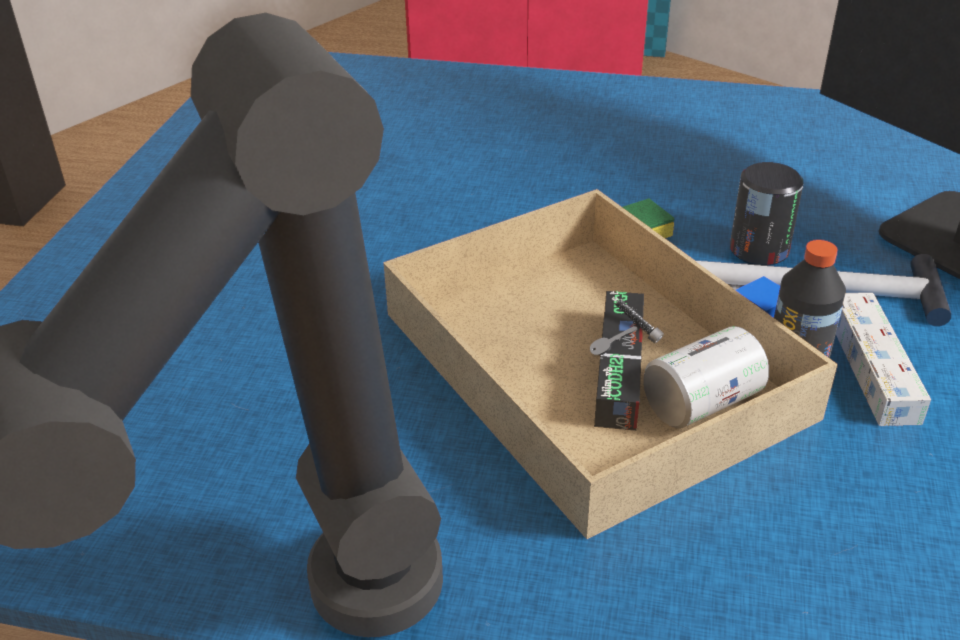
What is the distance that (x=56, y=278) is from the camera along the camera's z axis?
128.8cm

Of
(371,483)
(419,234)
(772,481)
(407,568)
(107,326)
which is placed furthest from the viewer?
(419,234)

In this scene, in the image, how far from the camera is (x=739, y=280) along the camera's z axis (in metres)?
1.240

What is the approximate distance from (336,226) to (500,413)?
1.392ft

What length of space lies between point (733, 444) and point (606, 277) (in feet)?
1.092

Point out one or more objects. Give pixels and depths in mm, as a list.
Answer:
- box (880, 363): 1081 mm
- bolt (640, 322): 1116 mm

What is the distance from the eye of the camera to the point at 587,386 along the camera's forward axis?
1109 millimetres

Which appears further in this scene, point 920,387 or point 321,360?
point 920,387

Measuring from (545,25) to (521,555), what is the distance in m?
1.967

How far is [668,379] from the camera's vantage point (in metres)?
1.023

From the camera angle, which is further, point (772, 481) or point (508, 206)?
point (508, 206)

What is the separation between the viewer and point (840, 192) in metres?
1.422

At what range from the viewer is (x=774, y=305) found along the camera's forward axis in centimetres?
114.3

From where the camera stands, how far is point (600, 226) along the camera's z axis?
4.279ft

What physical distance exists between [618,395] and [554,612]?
24.4 centimetres

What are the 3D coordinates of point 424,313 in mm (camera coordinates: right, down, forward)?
(-60, -7, 1114)

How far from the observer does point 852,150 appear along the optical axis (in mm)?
1515

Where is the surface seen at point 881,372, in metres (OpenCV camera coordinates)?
(0.416, 0.054, 1.070)
